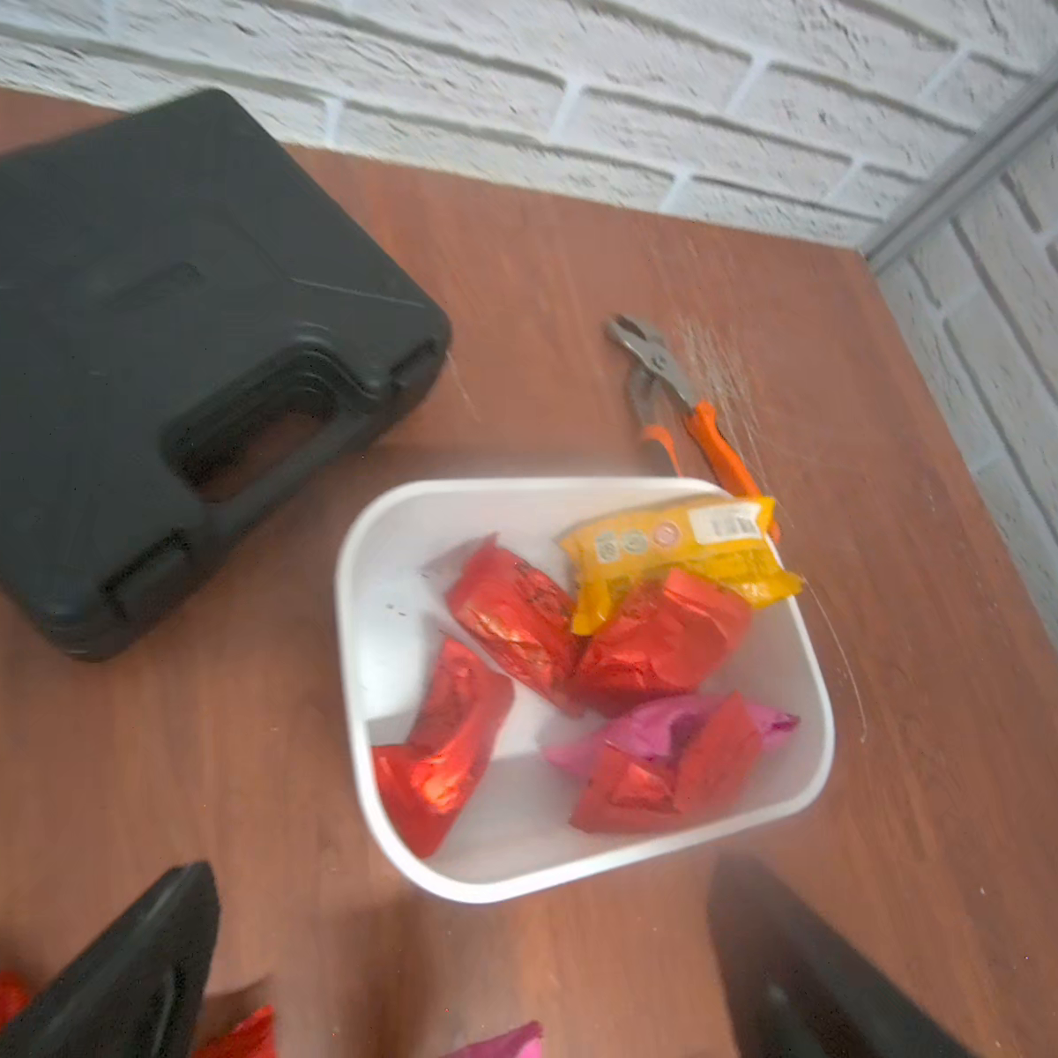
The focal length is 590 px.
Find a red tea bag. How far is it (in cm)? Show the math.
Location: (677, 626)
Opposite edges: (605, 714), (713, 582)
Size in pixels = sqrt((713 - 605)^2 + (714 - 582)^2) = 171 px
Actual size: about 8.7 cm
Depth = focal length * actual size / size in pixels = 590 * 8.7 / 171 = 30.0 cm
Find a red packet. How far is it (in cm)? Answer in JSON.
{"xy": [430, 769], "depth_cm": 25.6}
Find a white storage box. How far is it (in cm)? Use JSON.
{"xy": [406, 538], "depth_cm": 29.4}
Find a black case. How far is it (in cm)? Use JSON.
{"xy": [60, 321], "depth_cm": 24.9}
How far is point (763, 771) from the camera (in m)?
0.283
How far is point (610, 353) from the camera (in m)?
0.448
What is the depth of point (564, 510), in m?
0.313
